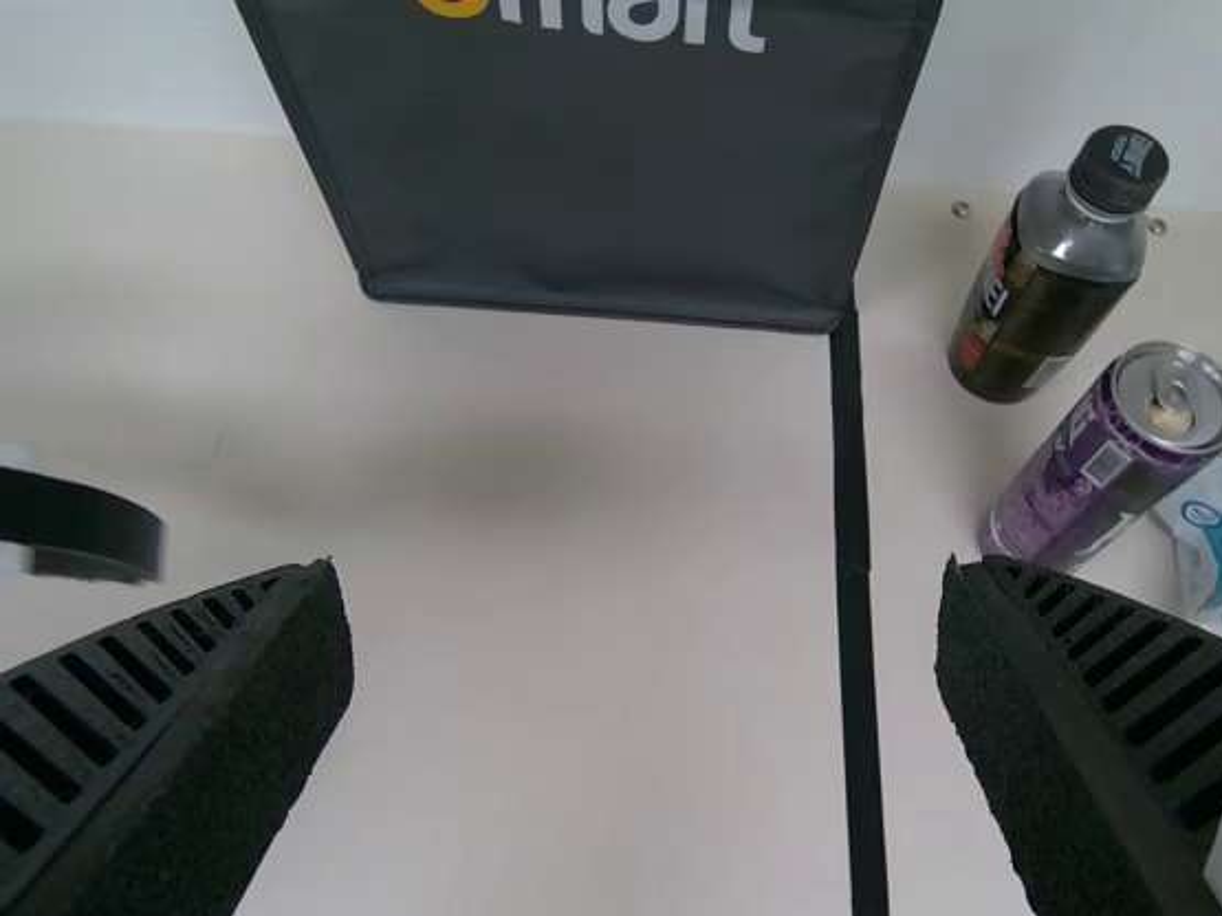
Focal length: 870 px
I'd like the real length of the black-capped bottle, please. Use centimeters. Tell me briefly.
Roughly 16.7cm.

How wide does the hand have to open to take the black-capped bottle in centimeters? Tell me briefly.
About 7.2cm across.

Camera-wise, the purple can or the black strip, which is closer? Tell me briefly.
The purple can is closest.

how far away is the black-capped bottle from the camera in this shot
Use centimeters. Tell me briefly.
Approximately 43.0cm.

